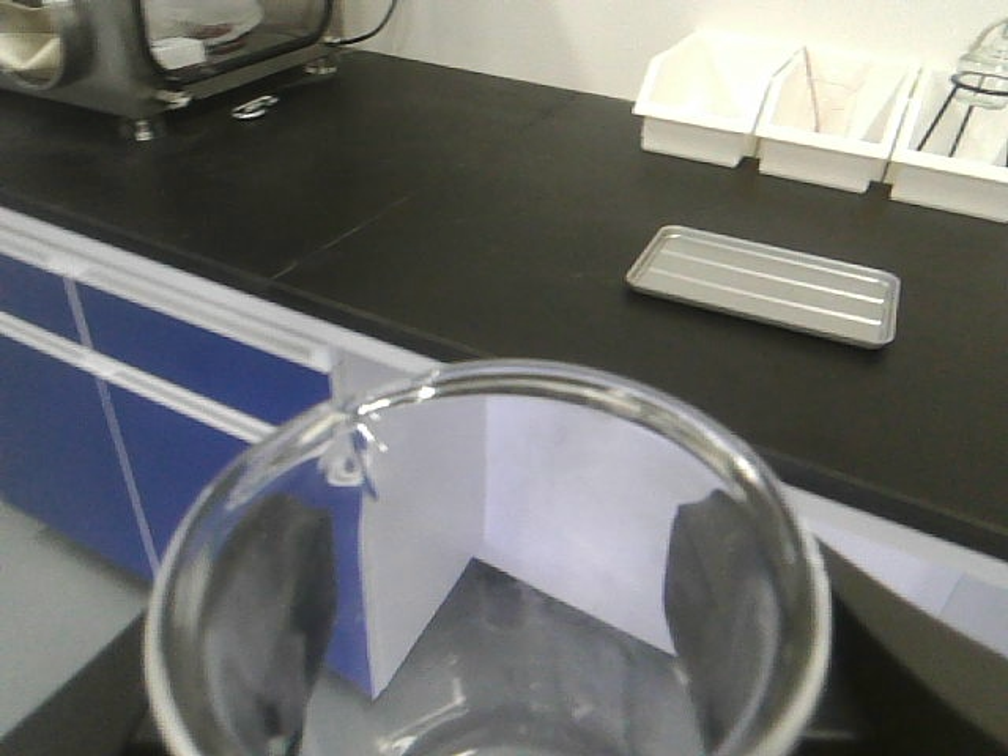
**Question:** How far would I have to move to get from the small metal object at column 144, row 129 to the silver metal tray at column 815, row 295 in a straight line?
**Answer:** 84.9 cm

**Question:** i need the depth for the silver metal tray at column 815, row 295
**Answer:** 74.2 cm

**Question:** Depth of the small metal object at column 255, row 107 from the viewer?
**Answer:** 114.1 cm

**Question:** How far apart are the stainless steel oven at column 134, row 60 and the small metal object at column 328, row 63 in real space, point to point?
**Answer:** 40.3 cm

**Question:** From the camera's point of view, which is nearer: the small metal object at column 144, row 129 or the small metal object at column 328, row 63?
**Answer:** The small metal object at column 144, row 129

